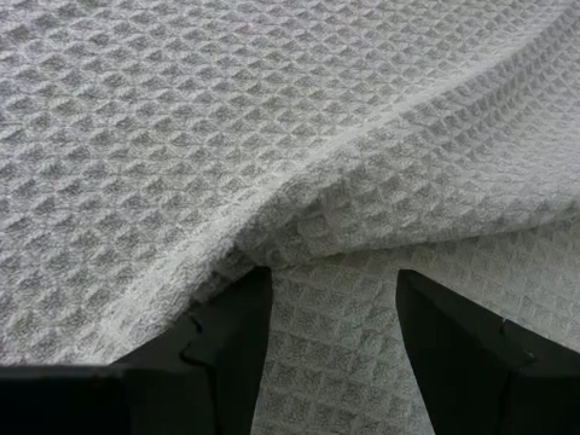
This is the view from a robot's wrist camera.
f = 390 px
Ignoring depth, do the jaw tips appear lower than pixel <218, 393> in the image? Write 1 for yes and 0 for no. 0.
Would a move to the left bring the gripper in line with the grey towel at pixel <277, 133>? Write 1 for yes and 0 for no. 1
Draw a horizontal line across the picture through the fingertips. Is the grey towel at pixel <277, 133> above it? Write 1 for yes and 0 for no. 1.
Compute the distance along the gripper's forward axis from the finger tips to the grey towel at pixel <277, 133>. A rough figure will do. 29 mm.
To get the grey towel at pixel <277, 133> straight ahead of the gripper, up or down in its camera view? Up.
